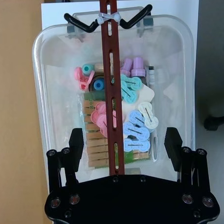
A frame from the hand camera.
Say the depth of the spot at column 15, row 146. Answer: Approximately 46.1 centimeters.
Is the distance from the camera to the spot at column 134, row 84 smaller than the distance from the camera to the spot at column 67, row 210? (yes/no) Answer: No.
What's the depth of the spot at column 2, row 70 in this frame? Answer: Approximately 43.5 centimeters.
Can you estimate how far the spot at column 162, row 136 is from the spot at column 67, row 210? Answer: Approximately 31.1 centimeters.
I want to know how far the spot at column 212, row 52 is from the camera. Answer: Approximately 89.3 centimeters.
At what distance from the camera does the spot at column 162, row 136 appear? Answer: Approximately 38.8 centimeters.
